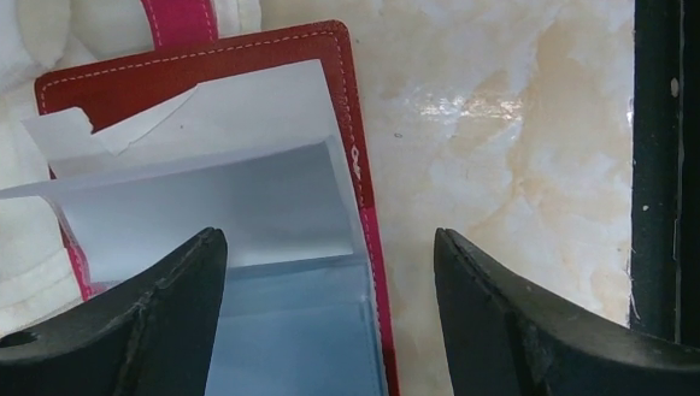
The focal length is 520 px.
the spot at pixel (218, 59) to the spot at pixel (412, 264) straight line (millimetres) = 87
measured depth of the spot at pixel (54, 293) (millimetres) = 179
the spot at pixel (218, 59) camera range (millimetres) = 157
